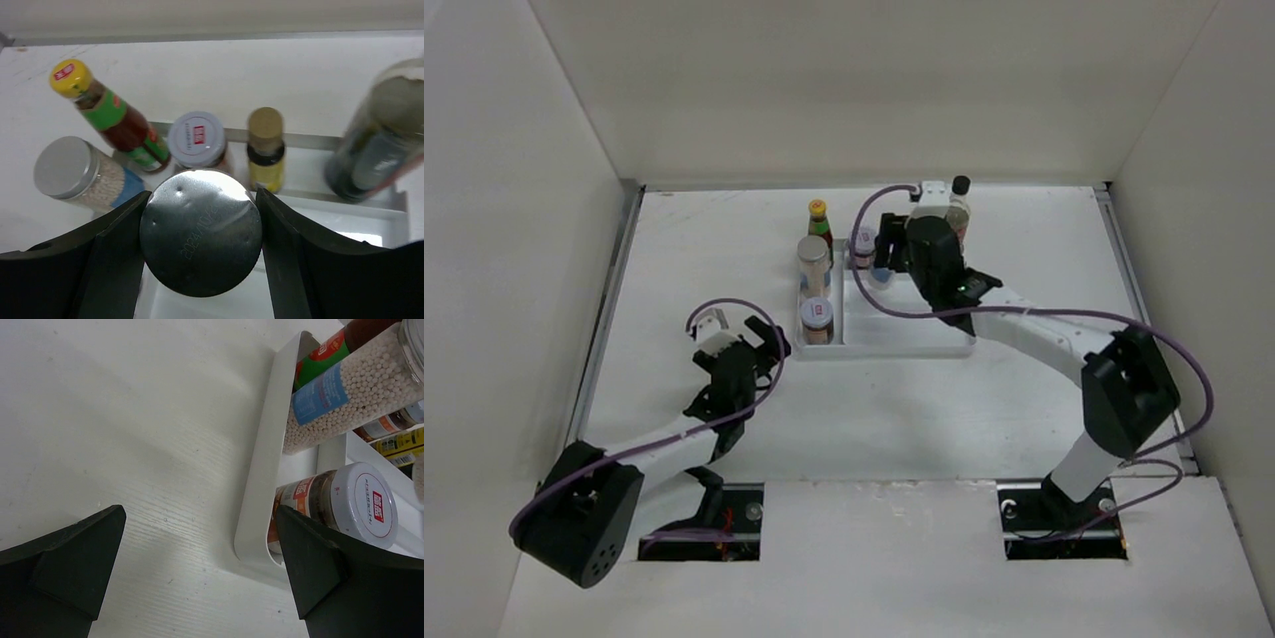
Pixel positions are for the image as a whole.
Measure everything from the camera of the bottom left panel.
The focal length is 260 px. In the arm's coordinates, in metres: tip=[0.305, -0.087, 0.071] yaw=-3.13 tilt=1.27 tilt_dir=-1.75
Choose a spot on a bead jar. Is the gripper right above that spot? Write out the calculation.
Bead jar: pixel (351, 392)
Spot straight below the gripper: (160, 525)
Offset right in the image ≈ 0.112 m
Offset up in the image ≈ 0.098 m
Image right, in the arm's axes = (cos(yaw), sin(yaw)) = (cos(-3.13), sin(-3.13)) = (-1.000, -0.012)
Image up, in the arm's axes = (-sin(yaw), cos(yaw)) = (0.012, -1.000)
Move = offset right × image right + offset up × image up = 0.112 × (-1.000, -0.012) + 0.098 × (0.012, -1.000) = (-0.111, -0.099) m
New position = tip + move = (0.305, -0.087) + (-0.111, -0.099) = (0.194, -0.186) m
Distance to move = √((-0.111)² + (-0.099)²) = 0.149 m
Lined up (within 0.02 m)? 0.149 ≥ 0.02, so no
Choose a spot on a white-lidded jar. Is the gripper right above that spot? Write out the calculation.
White-lidded jar: pixel (358, 502)
Spot straight below the gripper: (160, 525)
Offset right in the image ≈ 0.096 m
Offset up in the image ≈ 0.008 m
Image right, in the arm's axes = (cos(yaw), sin(yaw)) = (cos(-3.13), sin(-3.13)) = (-1.000, -0.012)
Image up, in the arm's axes = (-sin(yaw), cos(yaw)) = (0.012, -1.000)
Move = offset right × image right + offset up × image up = 0.096 × (-1.000, -0.012) + 0.008 × (0.012, -1.000) = (-0.096, -0.009) m
New position = tip + move = (0.305, -0.087) + (-0.096, -0.009) = (0.209, -0.096) m
Distance to move = √((-0.096)² + (-0.009)²) = 0.096 m
Lined up (within 0.02 m)? 0.096 ≥ 0.02, so no
